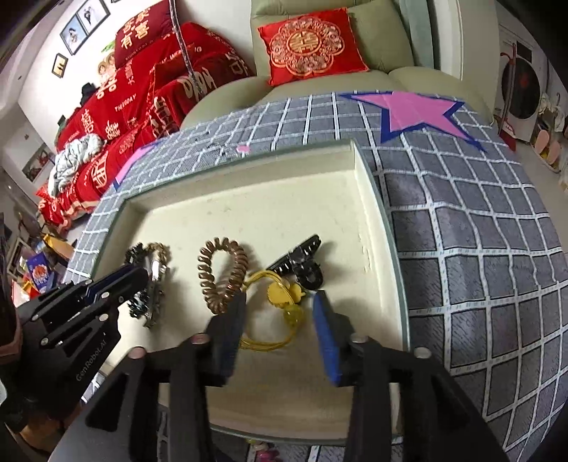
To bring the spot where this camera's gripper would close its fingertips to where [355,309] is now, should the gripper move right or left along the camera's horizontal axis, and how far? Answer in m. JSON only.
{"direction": "right", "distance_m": 0.049}

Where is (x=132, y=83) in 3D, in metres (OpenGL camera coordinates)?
(-1.098, 1.197, -1.028)

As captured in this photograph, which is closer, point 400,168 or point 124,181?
point 400,168

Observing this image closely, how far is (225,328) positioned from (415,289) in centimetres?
12.2

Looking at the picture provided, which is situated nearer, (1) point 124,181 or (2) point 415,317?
(2) point 415,317

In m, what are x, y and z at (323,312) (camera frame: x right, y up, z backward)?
(0.021, -0.033, -0.098)

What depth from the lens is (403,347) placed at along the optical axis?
0.09m

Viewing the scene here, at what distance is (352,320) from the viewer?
0.416 ft

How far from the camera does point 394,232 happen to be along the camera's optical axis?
5.95 inches

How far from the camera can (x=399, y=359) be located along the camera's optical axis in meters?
0.07

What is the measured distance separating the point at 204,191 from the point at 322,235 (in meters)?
0.14

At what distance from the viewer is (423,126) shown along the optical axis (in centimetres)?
20.9

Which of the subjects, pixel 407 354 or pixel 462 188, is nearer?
pixel 407 354

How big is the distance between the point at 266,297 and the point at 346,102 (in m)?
0.31

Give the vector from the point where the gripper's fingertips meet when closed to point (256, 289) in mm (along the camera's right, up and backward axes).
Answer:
(-16, 3, -26)

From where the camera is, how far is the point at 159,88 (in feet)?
2.32

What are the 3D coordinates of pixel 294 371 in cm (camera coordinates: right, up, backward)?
(1.0, -8.0, -11.9)

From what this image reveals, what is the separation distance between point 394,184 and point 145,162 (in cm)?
45.6

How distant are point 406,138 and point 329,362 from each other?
0.25 meters

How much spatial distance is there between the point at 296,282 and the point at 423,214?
0.12 m

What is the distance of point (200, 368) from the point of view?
0.06 m

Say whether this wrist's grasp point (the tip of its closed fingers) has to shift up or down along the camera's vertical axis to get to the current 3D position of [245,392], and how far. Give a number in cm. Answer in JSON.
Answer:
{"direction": "down", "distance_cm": 6.2}

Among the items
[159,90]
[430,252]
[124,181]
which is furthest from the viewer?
[159,90]

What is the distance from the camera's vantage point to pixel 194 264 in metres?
0.18

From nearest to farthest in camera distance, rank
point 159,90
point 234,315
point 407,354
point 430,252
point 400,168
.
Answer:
point 407,354, point 234,315, point 430,252, point 400,168, point 159,90

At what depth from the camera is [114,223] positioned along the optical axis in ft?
0.74

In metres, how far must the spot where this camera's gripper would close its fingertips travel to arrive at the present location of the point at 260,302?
0.03
